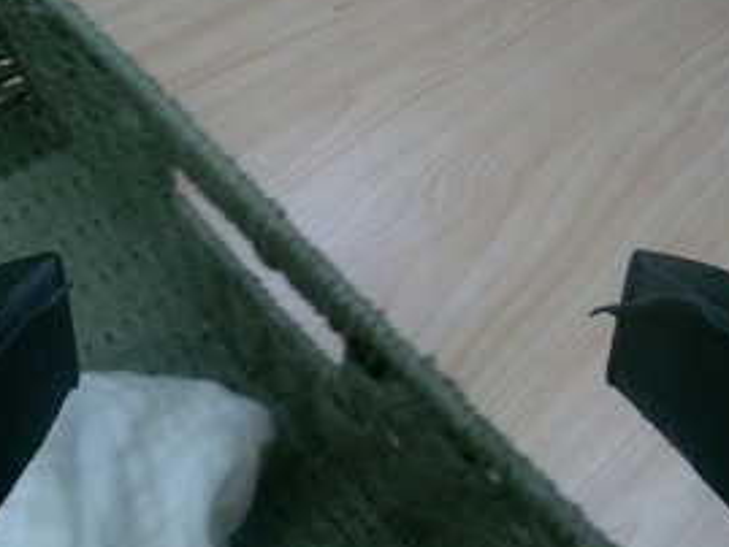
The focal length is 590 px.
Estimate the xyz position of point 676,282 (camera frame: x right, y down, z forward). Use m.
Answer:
(0.041, 0.001, 0.083)

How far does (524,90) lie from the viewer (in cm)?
34.6

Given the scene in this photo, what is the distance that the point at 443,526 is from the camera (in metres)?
0.16

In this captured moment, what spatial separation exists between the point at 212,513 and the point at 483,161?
0.23m

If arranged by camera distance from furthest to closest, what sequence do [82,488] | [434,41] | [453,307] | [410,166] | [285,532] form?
1. [434,41]
2. [410,166]
3. [453,307]
4. [285,532]
5. [82,488]

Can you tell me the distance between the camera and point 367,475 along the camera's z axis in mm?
190

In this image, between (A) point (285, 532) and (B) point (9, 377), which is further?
(A) point (285, 532)

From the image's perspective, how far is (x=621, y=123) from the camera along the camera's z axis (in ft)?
1.12

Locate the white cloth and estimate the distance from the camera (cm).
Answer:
(134, 488), 14.3 cm

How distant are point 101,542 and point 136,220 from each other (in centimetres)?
14.4

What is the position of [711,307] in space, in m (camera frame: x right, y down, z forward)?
(0.043, 0.004, 0.077)

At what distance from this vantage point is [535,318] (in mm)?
270

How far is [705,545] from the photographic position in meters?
0.23

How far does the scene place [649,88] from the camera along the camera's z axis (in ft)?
1.19

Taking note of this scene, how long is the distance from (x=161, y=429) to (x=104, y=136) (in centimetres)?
11.1

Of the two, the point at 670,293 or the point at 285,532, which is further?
the point at 285,532

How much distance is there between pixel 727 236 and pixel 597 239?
68 millimetres

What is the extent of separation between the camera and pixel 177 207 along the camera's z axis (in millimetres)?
184
